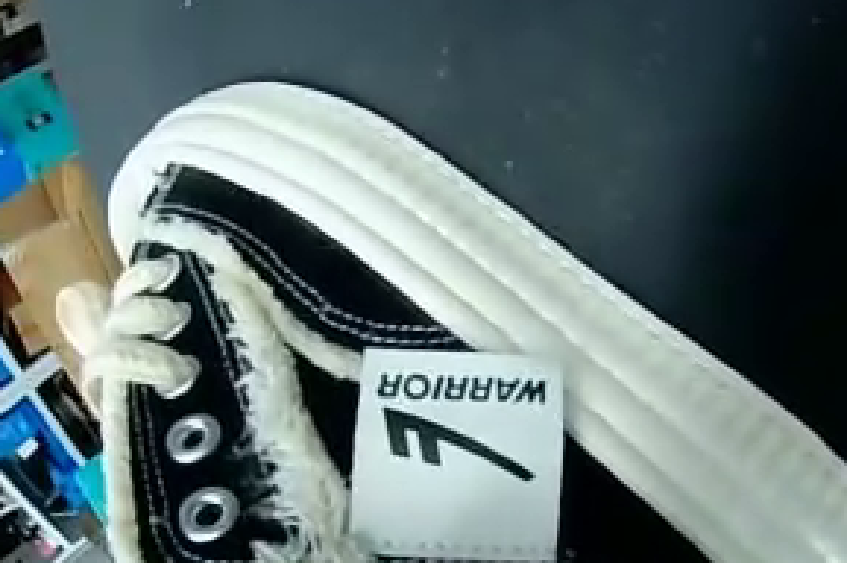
Would a 80 mm slot accommodate the white square label at pixel <455, 429> widthwise? True or false? True
Which of the shoe or the white square label at pixel <455, 429> is the shorter distance from the camera? Tell me briefly. The white square label, it seems.
